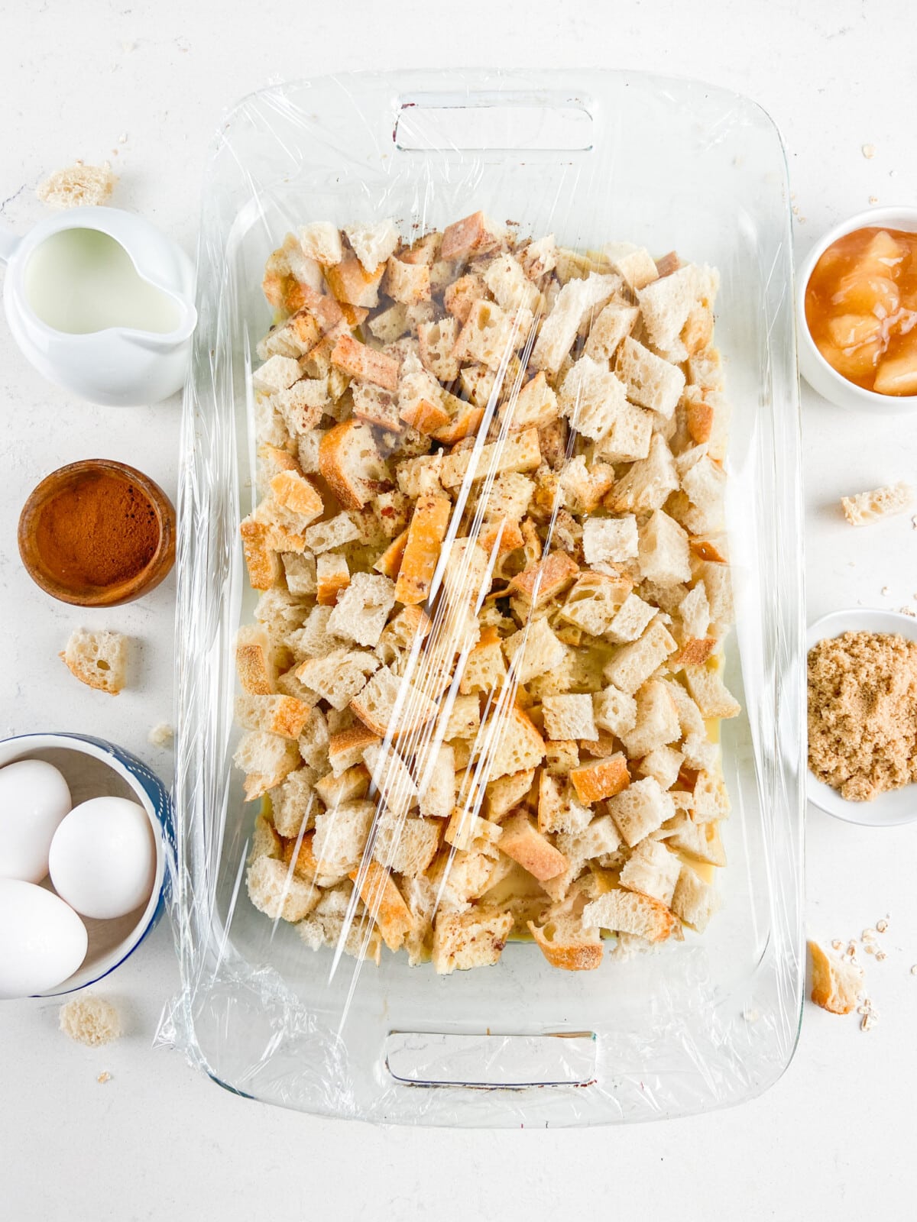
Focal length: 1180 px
When the small wooden bowl near (97, 592) and the bread crust piece near (422, 547) are compared by distance to the camera, the closer is the bread crust piece.
The vector from the white bread cube near (570, 318) to the bread crust piece near (422, 547) has a length of 9.8 cm.
The white egg near (104, 858) sits 44.4 cm from the camera.
Relative to the camera, point (659, 877) sits at a depth of 41.8 cm.
The camera is separated from the rectangular glass casserole dish near (513, 1003) by 46.1 cm.
From the lens, the white bread cube near (570, 318) is about 41.9 cm away.
The distance between the camera and point (59, 350) comes out to 42.8 cm.
